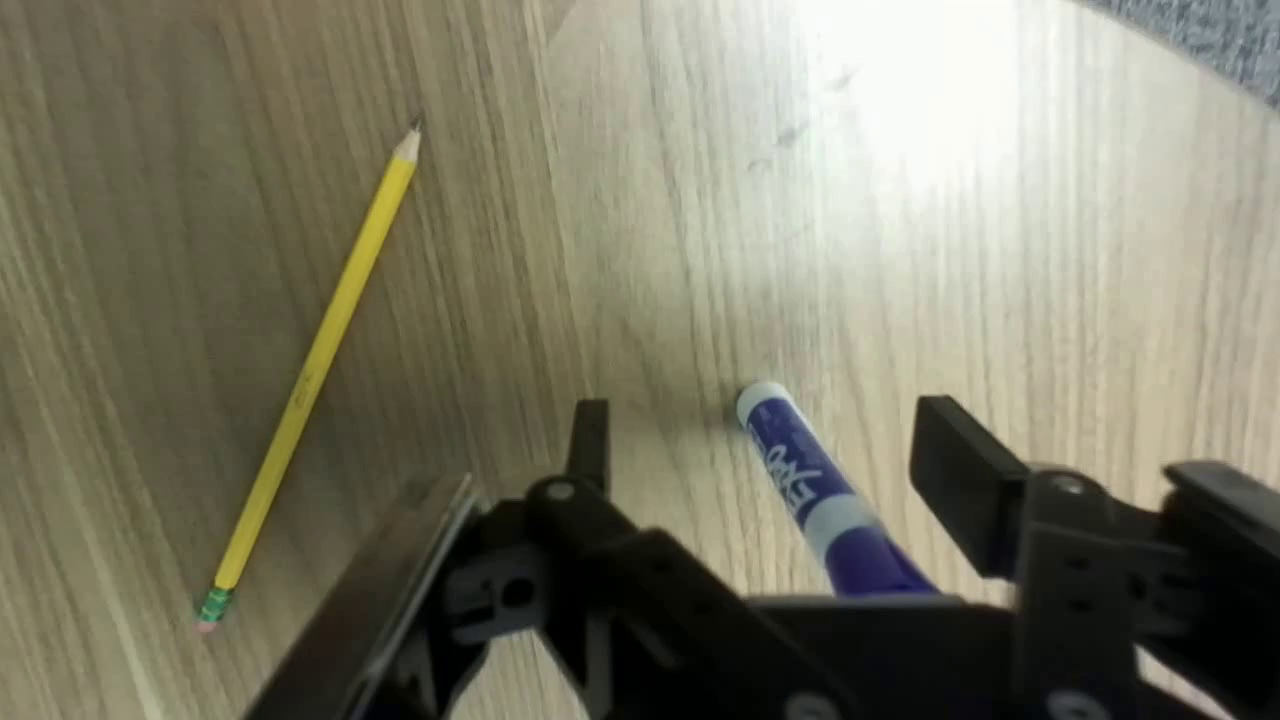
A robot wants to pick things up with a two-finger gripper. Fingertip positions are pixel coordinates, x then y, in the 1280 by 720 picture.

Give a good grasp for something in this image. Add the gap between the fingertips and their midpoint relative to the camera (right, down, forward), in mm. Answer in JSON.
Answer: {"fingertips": [[749, 611], [916, 406]], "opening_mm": 59, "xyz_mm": [41, 33, 161]}

